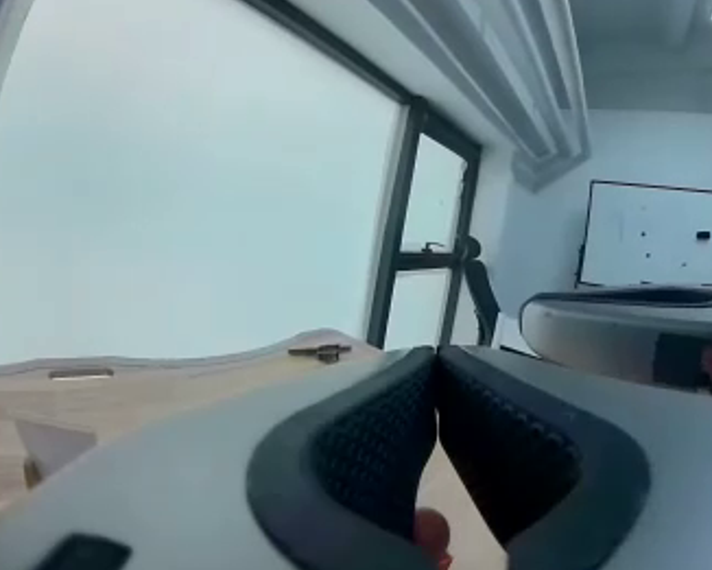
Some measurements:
[request] Straight-line distance, the surface at (645,88) to the surface at (330,206)?
A: 3.0 meters
B: 6.6 meters
[reply] A
[request] Straight-line distance, the surface at (680,173) to the surface at (223,319)?
A: 3.3 meters
B: 1.7 meters
[reply] A
[request] Straight-line distance, the surface at (402,164) to the surface at (525,12)?
A: 4.0 meters
B: 0.9 meters
C: 8.4 meters
D: 1.9 meters
[reply] B
